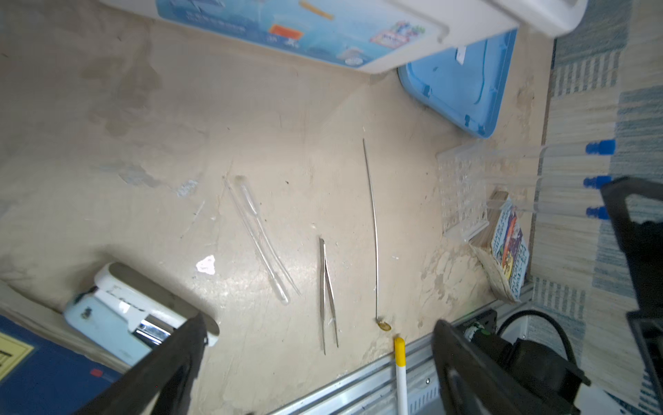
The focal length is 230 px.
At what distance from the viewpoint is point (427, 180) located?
0.360 m

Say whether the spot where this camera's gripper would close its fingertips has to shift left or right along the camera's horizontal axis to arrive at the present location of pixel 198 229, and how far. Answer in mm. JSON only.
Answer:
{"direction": "left", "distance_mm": 108}

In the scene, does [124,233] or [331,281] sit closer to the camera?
[124,233]

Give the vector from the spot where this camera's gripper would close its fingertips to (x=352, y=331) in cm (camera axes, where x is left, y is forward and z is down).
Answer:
(-4.8, 22.4, 11.7)

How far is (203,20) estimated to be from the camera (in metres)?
0.172

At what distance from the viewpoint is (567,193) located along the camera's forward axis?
0.559 m

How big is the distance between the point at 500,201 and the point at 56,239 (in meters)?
0.612

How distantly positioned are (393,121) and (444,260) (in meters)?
0.250

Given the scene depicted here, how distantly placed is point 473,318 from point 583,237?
33.6cm

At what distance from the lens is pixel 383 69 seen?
260mm

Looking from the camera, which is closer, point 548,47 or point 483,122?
point 483,122

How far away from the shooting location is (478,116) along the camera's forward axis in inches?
15.75

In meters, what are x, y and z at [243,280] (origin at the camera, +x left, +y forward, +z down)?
(0.076, 0.237, 0.077)

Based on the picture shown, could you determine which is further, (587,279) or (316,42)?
(587,279)

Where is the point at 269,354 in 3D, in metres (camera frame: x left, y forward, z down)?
(0.054, 0.260, 0.162)

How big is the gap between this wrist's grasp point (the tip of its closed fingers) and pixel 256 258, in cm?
16.0

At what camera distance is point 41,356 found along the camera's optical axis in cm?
15.8

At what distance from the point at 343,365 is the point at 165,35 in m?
0.391

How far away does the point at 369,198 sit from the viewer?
1.007 ft

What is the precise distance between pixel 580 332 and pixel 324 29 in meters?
0.828

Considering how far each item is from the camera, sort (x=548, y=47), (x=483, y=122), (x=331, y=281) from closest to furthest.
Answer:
1. (x=331, y=281)
2. (x=483, y=122)
3. (x=548, y=47)

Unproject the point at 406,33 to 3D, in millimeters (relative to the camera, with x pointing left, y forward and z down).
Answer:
(-67, 177, -119)

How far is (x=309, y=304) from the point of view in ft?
0.916

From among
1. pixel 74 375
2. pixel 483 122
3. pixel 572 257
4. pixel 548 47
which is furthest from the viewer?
pixel 572 257

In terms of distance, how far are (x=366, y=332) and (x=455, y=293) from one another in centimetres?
21.9

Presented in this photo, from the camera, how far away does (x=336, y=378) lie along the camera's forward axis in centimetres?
31.3

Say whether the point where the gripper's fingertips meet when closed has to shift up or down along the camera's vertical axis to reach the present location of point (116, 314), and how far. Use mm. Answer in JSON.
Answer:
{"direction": "down", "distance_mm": 26}
